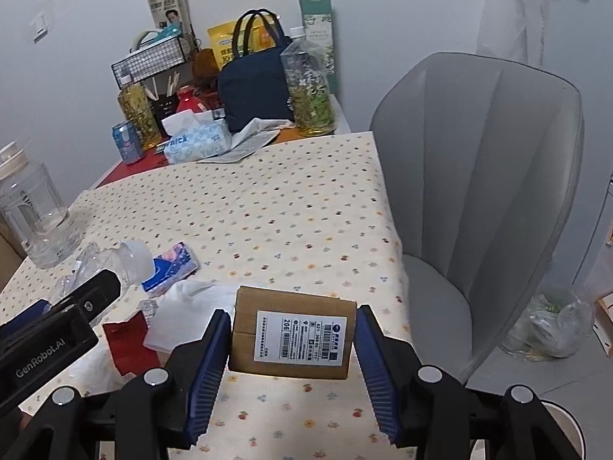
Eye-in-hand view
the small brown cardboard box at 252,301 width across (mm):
42
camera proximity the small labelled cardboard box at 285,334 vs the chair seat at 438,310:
small labelled cardboard box
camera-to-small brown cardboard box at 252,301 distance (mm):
110
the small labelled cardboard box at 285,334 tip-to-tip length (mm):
42
